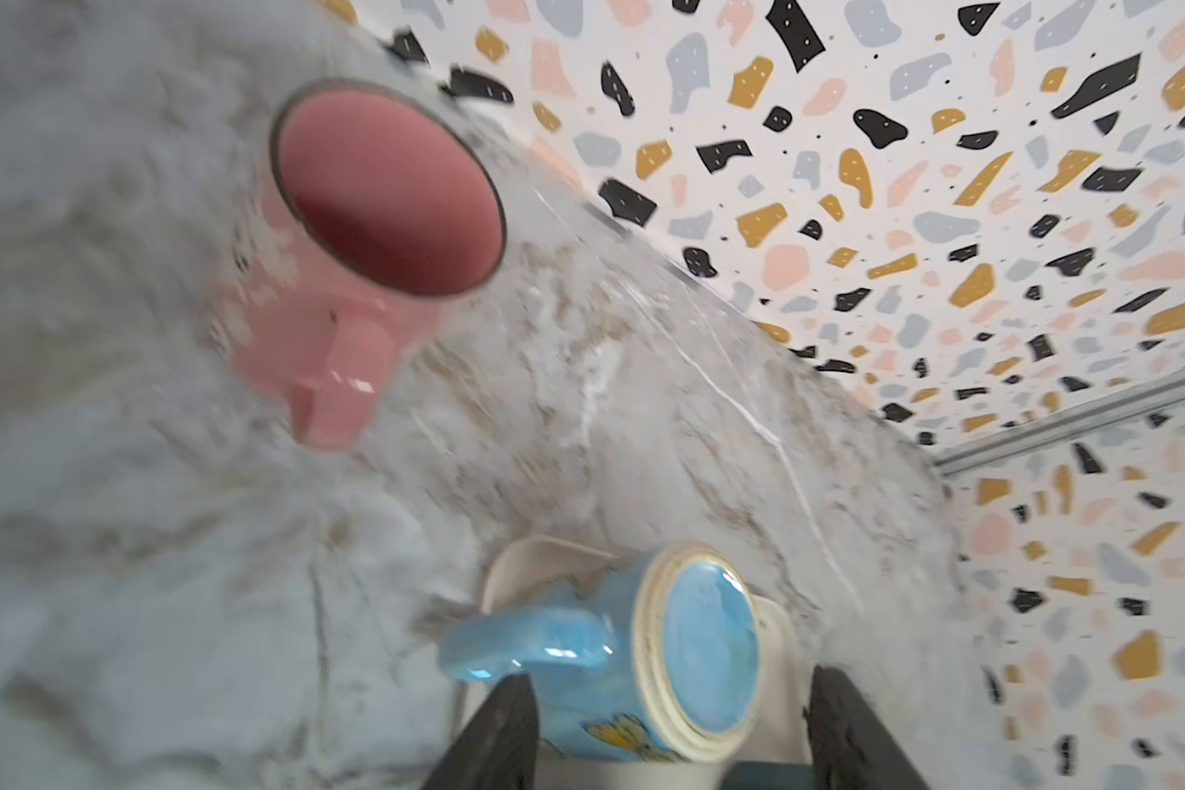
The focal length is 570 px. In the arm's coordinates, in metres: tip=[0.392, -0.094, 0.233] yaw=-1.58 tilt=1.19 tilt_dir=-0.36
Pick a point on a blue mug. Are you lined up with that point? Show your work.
Blue mug: pixel (633, 640)
Going straight down, the gripper lands at: (319, 768)
Offset right in the image ≈ 0.076 m
Offset up in the image ≈ 0.038 m
Image right, in the arm's axes = (cos(yaw), sin(yaw)) = (cos(-1.58), sin(-1.58)) = (-0.009, -1.000)
Image up, in the arm's axes = (-sin(yaw), cos(yaw)) = (1.000, -0.009)
Move = offset right × image right + offset up × image up = 0.076 × (-0.009, -1.000) + 0.038 × (1.000, -0.009) = (0.037, -0.076) m
New position = tip + move = (0.392, -0.094) + (0.037, -0.076) = (0.429, -0.170) m
Length of the move = √(0.037² + (-0.076)²) = 0.085 m
Lined up (within 0.02 m)? 0.085 ≥ 0.02, so no
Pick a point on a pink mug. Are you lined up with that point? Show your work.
Pink mug: pixel (373, 221)
Going straight down, the gripper lands at: (319, 768)
Offset right in the image ≈ -0.057 m, ignoring height (the point only appears right of the landing spot because of the viewpoint)
Offset up in the image ≈ 0.197 m
Image right, in the arm's axes = (cos(yaw), sin(yaw)) = (cos(-1.58), sin(-1.58)) = (-0.009, -1.000)
Image up, in the arm's axes = (-sin(yaw), cos(yaw)) = (1.000, -0.009)
Move = offset right × image right + offset up × image up = -0.057 × (-0.009, -1.000) + 0.197 × (1.000, -0.009) = (0.198, 0.055) m
New position = tip + move = (0.392, -0.094) + (0.198, 0.055) = (0.590, -0.039) m
Length of the move = √(0.198² + 0.055²) = 0.205 m
Lined up (within 0.02 m)? 0.205 ≥ 0.02, so no
